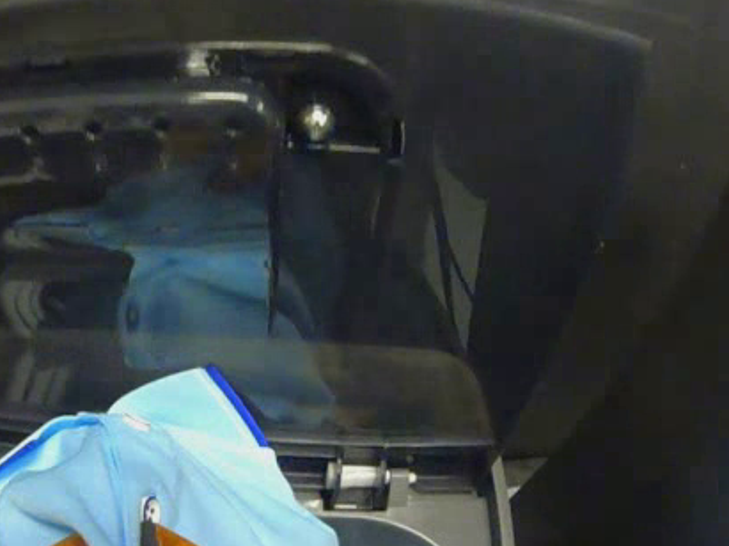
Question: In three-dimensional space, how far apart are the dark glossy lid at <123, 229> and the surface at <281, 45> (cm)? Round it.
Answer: 9 centimetres

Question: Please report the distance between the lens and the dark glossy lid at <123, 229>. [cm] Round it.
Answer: 17 centimetres

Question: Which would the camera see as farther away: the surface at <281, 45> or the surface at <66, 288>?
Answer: The surface at <66, 288>

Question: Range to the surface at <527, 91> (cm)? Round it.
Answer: 17 centimetres

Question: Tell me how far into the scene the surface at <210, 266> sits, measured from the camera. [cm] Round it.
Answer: 19 centimetres

